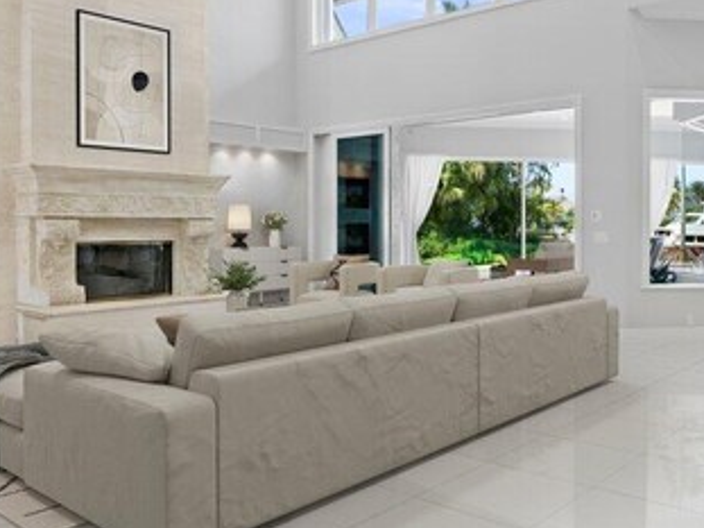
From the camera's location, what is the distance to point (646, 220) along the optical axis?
7.09m

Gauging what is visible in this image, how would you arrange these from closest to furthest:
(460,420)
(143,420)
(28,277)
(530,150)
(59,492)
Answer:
(143,420) → (59,492) → (460,420) → (28,277) → (530,150)

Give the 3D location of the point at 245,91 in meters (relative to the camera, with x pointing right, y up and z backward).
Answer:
(-1.50, 2.54, -10.55)

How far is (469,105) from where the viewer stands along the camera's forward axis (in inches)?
338

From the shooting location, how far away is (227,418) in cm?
271

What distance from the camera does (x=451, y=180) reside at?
1310cm

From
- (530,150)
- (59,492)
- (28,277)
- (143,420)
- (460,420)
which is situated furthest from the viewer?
(530,150)

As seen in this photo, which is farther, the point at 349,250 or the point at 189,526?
the point at 349,250

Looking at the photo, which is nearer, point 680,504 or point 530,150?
point 680,504

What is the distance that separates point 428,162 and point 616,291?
595cm

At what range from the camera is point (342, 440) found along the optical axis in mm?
3142

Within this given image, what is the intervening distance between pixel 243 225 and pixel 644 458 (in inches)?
300

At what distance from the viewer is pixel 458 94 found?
8720 millimetres

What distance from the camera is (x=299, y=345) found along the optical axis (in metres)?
3.14

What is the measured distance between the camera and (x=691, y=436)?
376cm

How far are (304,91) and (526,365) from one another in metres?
7.77

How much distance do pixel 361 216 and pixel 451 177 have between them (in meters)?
3.12

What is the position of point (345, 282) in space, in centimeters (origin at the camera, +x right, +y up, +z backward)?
(-4, -18, -756)

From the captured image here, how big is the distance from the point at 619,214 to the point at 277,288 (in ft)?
17.8

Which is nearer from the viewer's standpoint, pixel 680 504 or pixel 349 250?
pixel 680 504

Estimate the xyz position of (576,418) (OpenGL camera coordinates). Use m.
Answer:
(1.38, -0.94, -4.22)

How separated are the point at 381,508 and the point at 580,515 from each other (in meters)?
0.83

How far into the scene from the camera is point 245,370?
2820 millimetres
